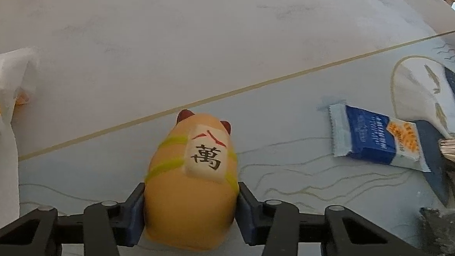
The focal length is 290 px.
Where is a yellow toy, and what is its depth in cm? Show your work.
Position in the image: (190, 183)
Edge pixels: (148, 172), (238, 189)
Apparent span = √((238 − 148)² + (189 − 172)²) = 92 px
Physical span ≈ 4.0 cm
Distance = focal length × physical span ÷ apparent span = 290 × 4.0 ÷ 92 = 12.6 cm
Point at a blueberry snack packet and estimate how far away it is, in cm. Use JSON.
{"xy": [366, 135], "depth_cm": 18.6}
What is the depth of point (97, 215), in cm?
8.9
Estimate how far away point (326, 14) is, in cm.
30.3
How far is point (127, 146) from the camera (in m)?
0.187
